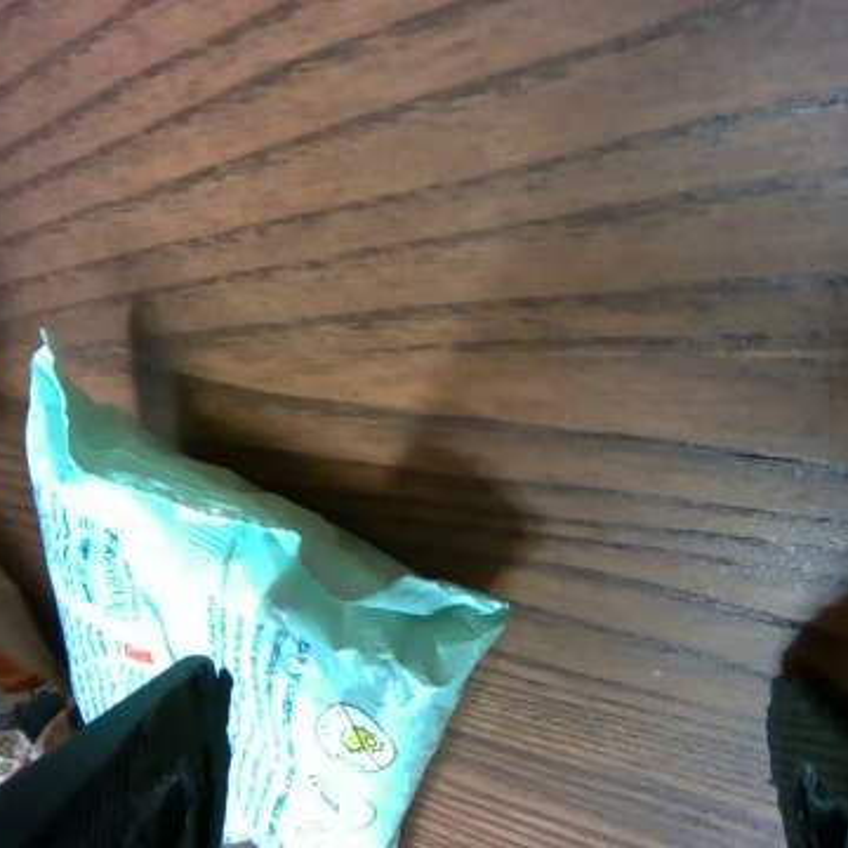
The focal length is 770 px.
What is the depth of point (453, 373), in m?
0.10
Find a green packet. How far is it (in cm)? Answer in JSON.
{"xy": [201, 568], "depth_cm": 10.8}
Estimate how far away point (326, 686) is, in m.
0.11
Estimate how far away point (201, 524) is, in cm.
10.6
